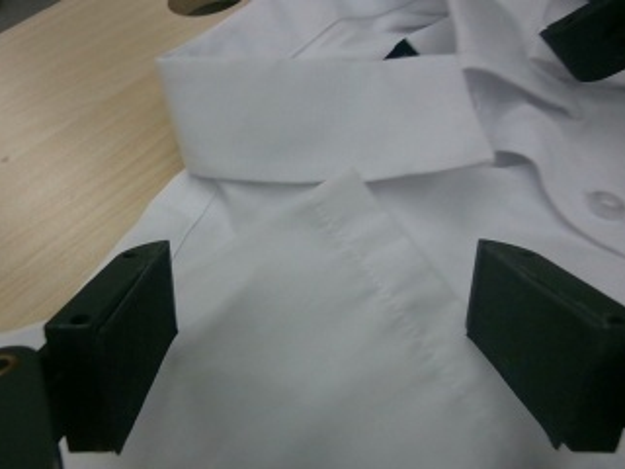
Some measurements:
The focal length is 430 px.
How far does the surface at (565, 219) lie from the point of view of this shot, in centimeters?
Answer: 11.3
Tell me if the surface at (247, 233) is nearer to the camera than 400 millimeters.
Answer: yes
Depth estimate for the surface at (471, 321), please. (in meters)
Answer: 0.095
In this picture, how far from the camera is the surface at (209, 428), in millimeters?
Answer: 111
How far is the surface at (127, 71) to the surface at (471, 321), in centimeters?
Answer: 19.8
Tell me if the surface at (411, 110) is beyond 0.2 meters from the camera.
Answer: no
